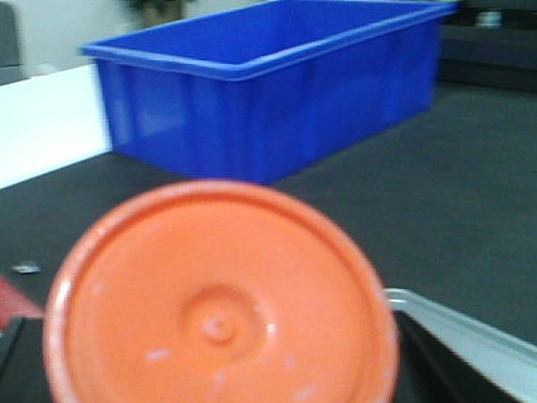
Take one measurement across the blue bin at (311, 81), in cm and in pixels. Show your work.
Physical span ≈ 52.6 cm
Edge pixels: (108, 127), (437, 54)
Span in the image = √((437 - 108)² + (127 - 54)²) = 337 px
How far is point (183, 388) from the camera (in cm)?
8.6
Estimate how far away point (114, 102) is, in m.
0.974
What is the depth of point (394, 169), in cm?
84.0
